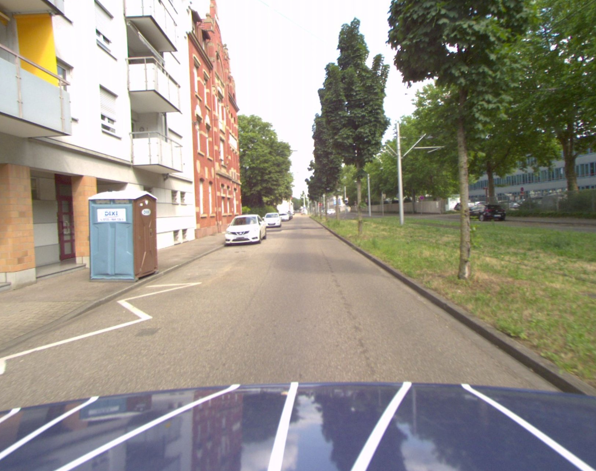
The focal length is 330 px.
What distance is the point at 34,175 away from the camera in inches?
331

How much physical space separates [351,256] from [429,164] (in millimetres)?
34038

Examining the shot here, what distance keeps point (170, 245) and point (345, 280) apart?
1107cm

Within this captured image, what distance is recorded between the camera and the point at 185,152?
18.7 meters

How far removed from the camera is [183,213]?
18.1m

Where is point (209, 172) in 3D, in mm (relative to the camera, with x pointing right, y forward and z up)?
(-6271, 23511, 4499)

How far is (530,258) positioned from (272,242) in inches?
470

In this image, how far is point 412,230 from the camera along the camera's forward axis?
2028 centimetres

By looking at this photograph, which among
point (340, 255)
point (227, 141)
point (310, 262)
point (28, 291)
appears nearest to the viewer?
point (28, 291)

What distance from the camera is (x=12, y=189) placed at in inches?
291

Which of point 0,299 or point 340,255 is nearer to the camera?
point 0,299

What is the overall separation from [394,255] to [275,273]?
13.1ft

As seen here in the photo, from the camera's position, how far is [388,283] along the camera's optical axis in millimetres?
7554

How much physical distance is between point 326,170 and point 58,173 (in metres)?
18.7

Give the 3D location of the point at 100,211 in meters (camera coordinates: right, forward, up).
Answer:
(-5.02, 8.43, 0.63)

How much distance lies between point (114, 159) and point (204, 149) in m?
11.4

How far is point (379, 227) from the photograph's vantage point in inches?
954

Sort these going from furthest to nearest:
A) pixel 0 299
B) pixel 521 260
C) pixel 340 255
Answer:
pixel 340 255
pixel 521 260
pixel 0 299

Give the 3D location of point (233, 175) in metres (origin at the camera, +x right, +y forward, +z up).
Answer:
(-6.20, 31.63, 5.77)

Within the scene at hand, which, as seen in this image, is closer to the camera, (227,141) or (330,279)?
(330,279)

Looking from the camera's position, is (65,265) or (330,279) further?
(65,265)

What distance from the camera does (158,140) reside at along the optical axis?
49.5 ft

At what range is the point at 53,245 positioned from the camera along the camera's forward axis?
10.4 meters
